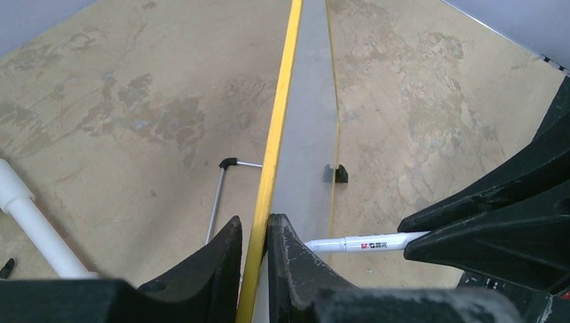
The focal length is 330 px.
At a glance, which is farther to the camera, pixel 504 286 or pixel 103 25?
pixel 103 25

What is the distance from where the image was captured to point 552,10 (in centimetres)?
60.5

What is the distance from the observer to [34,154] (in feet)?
1.40

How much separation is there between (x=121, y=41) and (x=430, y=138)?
507 millimetres

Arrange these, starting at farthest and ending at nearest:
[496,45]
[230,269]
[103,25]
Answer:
[496,45] > [103,25] > [230,269]

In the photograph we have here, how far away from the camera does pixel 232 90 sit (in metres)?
0.51

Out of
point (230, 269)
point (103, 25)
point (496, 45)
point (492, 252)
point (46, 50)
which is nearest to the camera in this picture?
point (230, 269)

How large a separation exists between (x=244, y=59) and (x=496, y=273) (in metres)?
0.46

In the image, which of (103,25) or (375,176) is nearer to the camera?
(375,176)

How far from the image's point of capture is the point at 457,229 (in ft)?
0.59

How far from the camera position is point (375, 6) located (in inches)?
24.70

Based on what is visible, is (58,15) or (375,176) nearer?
(375,176)

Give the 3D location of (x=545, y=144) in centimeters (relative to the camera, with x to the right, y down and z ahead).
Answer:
(13.8, -0.9, 17.7)

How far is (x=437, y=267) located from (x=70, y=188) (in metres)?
0.48

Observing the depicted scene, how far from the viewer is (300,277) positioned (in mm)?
84

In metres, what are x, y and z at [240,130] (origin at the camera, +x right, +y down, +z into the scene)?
(-0.064, -0.044, 0.478)

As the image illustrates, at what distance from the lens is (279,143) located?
0.16 metres

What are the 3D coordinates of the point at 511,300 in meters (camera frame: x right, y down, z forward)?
(0.282, 0.174, 0.414)

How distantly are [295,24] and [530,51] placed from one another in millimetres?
640

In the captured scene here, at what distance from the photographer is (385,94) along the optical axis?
0.54 meters

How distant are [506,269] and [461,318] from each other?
7.59 inches

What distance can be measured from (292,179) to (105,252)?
0.31 m

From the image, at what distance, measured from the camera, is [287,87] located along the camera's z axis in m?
0.17
